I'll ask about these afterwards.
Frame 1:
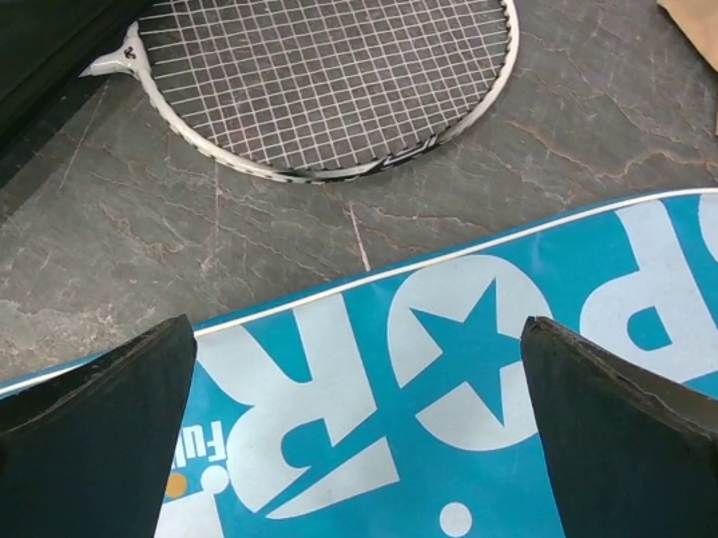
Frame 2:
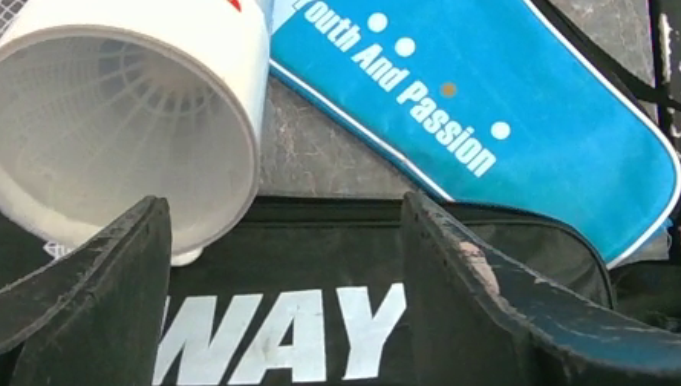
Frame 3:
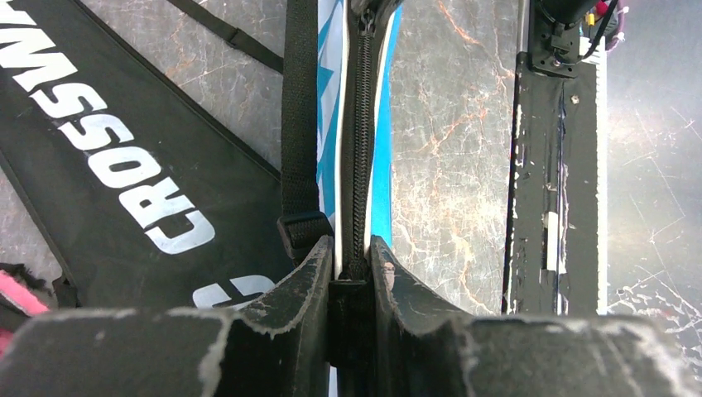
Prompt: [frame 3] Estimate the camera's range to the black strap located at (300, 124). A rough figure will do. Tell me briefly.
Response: Somewhere near 174 mm.

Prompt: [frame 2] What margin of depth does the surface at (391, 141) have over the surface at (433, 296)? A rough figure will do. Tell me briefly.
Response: 284 mm farther.

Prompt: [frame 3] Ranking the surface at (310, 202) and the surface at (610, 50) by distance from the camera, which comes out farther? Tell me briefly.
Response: the surface at (610, 50)

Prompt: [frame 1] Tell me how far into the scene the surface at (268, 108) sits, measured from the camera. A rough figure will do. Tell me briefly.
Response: Roughly 345 mm from the viewpoint.

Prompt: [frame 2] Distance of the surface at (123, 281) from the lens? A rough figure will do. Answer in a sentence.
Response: It's roughly 102 mm from the lens.

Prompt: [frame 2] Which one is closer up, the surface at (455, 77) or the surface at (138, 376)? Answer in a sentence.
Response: The surface at (138, 376) is closest.

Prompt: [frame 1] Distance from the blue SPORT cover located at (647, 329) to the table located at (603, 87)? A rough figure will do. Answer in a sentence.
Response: It's about 167 mm.

